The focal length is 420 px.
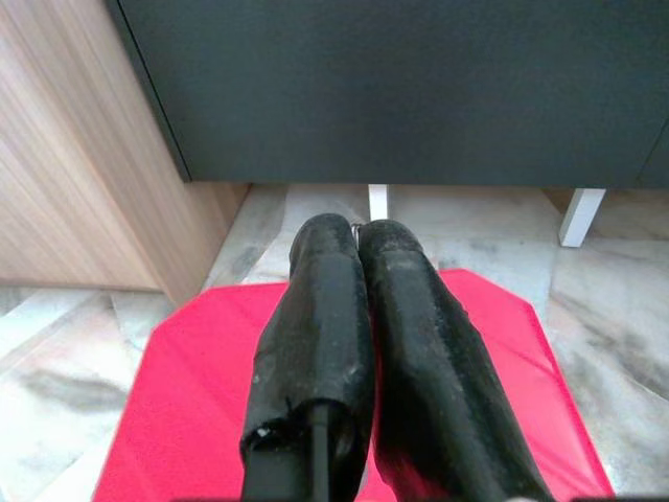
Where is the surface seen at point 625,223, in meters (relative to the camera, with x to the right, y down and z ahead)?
(0.651, -0.051, 0.925)

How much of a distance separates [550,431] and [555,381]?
0.105ft

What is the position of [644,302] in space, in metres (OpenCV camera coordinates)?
(0.588, 0.107, 0.785)

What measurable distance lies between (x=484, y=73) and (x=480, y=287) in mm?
411

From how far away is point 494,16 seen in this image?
0.535 meters

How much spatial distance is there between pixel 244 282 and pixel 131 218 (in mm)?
298

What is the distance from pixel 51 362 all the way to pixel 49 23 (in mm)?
616

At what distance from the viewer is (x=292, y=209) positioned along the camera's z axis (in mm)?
1076

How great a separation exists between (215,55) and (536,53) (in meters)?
0.453

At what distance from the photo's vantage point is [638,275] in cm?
82.8

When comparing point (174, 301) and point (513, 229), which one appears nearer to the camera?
point (174, 301)

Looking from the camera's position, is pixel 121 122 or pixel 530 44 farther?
pixel 121 122

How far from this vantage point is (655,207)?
94.8cm

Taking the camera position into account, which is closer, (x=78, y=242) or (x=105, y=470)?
(x=105, y=470)

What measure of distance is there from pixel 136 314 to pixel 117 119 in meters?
0.423

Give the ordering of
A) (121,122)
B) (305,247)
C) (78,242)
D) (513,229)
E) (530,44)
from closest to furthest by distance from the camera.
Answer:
1. (305,247)
2. (530,44)
3. (121,122)
4. (78,242)
5. (513,229)

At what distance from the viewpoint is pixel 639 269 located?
83.8 centimetres

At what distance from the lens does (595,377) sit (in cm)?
69.7

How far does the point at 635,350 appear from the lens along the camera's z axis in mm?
721

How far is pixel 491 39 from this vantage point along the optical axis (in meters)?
0.554

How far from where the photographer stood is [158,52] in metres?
0.634

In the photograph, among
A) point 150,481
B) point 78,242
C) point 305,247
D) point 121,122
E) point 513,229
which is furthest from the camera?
point 513,229

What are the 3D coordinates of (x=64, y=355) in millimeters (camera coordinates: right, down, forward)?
(-529, 215, 826)
